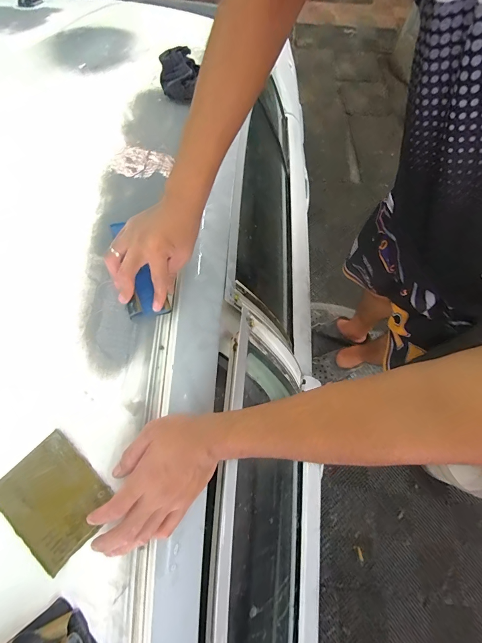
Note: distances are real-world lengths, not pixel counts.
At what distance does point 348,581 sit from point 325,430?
1707mm

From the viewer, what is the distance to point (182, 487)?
13.90 inches

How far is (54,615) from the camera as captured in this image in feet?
1.101

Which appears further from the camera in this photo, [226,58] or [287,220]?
[287,220]

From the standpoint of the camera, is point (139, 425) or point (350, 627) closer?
point (139, 425)

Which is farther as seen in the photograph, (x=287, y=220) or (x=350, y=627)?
(x=350, y=627)

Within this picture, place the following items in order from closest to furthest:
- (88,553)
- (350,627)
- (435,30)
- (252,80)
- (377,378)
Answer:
(435,30), (377,378), (252,80), (88,553), (350,627)

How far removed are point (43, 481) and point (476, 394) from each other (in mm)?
431

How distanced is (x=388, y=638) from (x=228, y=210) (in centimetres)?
196.8

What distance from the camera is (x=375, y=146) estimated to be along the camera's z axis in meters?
2.309

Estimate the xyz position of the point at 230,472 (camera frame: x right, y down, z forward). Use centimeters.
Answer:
(-1.5, 20.1, 43.0)

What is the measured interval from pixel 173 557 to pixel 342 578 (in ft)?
5.109

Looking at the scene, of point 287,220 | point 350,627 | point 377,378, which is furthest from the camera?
point 350,627

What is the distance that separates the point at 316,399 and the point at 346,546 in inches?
64.29

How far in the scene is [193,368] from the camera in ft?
1.433

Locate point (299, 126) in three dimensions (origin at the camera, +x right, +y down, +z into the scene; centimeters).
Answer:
(21.4, -72.5, 107.7)

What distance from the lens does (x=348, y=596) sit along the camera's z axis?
1499 mm

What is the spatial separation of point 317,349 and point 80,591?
3.410ft

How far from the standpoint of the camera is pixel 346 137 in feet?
7.276

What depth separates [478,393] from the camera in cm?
20.0

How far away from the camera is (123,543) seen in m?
0.326

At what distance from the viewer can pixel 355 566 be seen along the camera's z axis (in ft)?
5.035

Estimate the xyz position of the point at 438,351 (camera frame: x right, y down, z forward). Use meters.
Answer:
(0.317, 0.045, 0.506)
